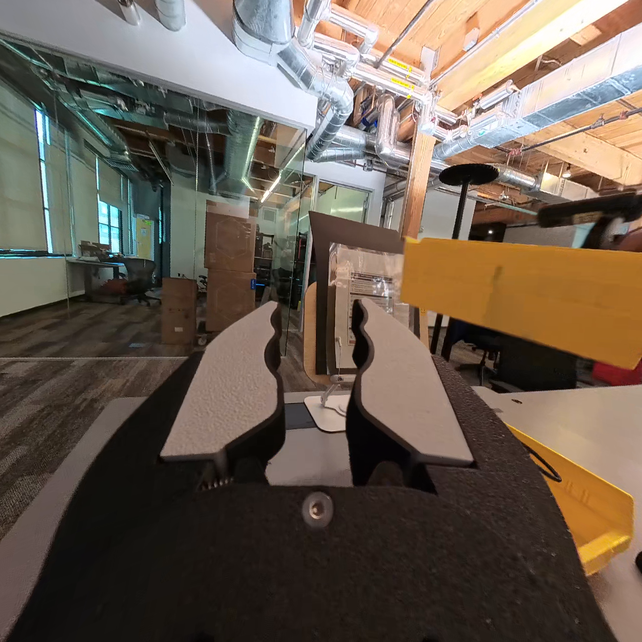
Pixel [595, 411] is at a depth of 1.0 m.
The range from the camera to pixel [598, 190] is 4.7 m.
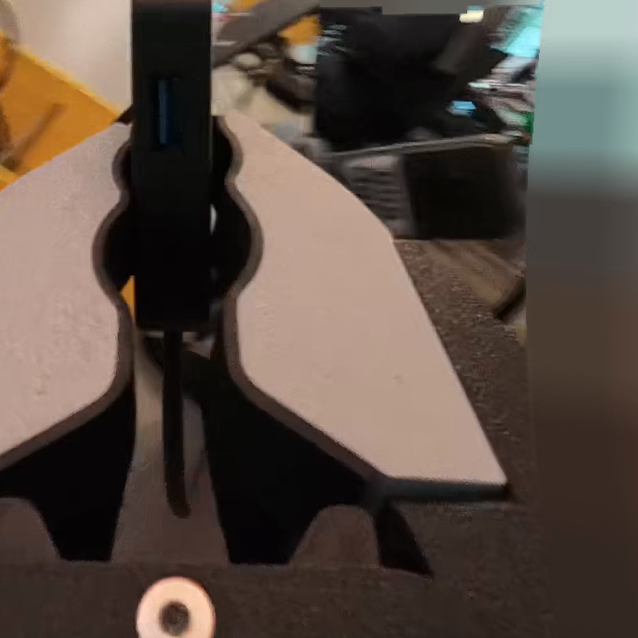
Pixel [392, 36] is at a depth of 2.1 m.
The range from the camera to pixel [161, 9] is 0.1 m.
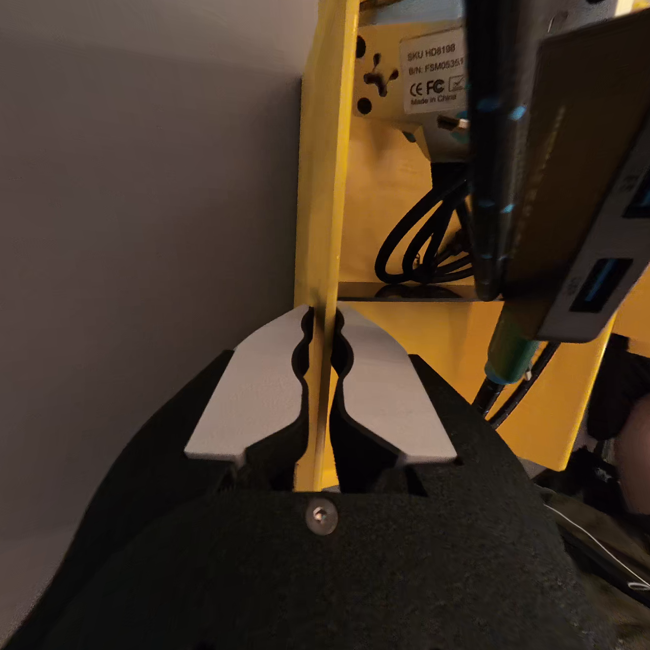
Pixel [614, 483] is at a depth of 0.5 m.
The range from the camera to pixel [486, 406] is 0.1 m.
